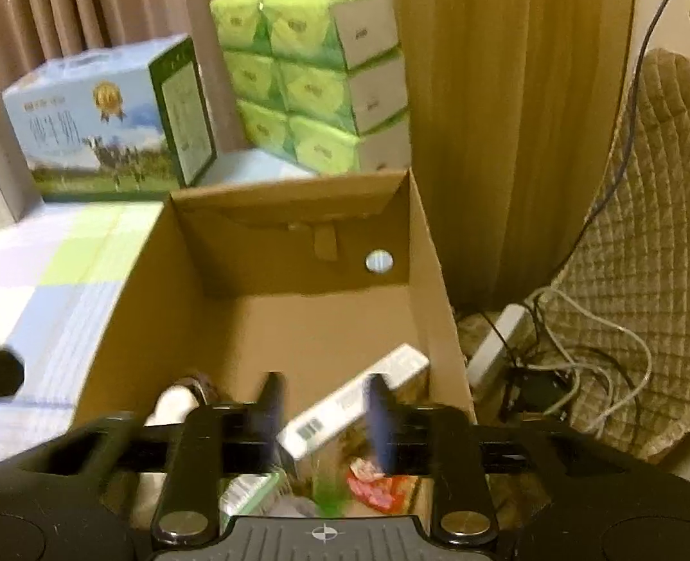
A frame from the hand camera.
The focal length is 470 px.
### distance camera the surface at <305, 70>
The camera is 53.9 centimetres from the surface at <305, 70>.

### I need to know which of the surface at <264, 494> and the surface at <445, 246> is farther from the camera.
I think the surface at <445, 246>.

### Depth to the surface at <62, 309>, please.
Looks like 49.6 centimetres.

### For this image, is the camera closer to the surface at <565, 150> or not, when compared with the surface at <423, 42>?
No.

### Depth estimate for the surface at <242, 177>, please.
That's 67.2 centimetres.

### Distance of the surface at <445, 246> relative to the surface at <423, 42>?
About 38.1 centimetres apart.

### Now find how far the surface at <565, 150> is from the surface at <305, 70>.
Estimated: 50.7 centimetres.

